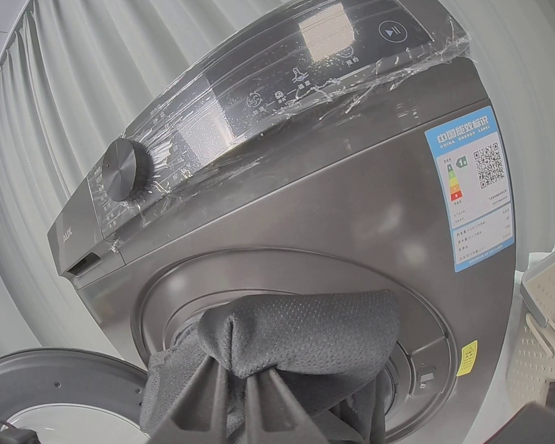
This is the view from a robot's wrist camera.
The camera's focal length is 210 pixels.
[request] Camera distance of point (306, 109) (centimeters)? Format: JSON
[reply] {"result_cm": 13.0}
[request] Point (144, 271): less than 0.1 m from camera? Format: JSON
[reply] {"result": false}
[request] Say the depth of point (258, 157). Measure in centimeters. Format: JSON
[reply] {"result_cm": 15.1}
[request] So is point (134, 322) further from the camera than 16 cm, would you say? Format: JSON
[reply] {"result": true}
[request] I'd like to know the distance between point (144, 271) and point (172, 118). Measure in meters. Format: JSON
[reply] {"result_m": 0.166}
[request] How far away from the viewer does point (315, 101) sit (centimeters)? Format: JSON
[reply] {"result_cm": 12.8}
